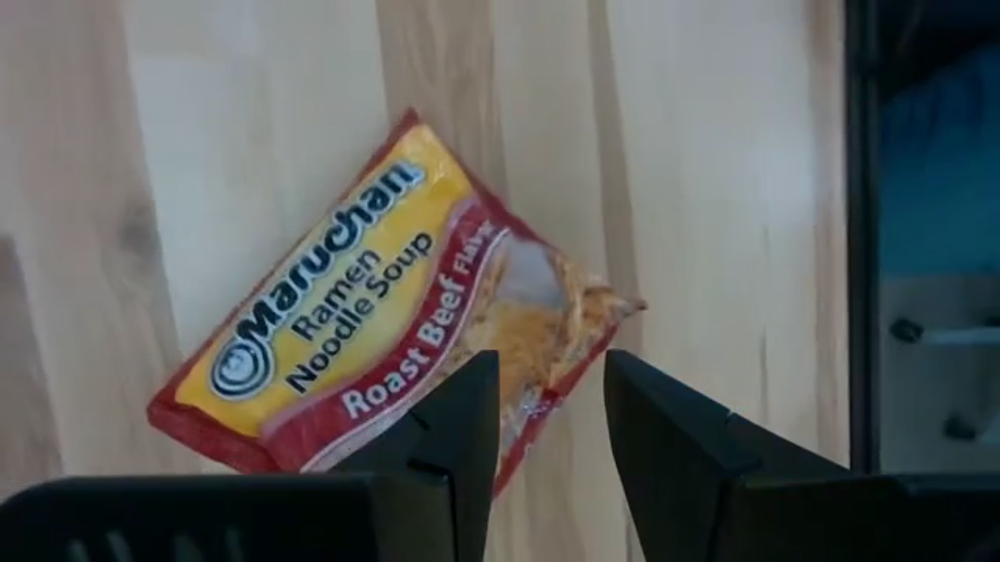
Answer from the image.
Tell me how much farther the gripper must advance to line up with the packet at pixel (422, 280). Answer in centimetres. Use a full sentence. Counting only the direction the gripper points, the packet at pixel (422, 280) is ahead of the jaw tips by 6.7 centimetres.
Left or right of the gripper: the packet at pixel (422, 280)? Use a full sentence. Measured against the claw, the packet at pixel (422, 280) lies left.
